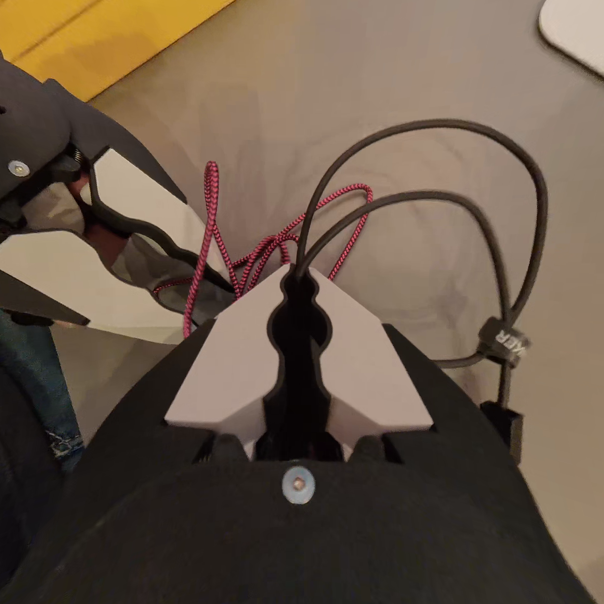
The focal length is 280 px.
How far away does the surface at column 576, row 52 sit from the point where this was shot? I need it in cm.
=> 17.0 centimetres.
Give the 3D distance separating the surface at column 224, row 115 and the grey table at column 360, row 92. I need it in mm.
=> 109 millimetres.
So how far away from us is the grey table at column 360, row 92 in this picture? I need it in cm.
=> 20.1 centimetres.
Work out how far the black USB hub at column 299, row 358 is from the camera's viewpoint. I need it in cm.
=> 17.3 centimetres.
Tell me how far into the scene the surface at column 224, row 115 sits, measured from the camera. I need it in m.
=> 0.223 metres.
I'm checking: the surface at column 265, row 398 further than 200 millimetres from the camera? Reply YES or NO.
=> NO.
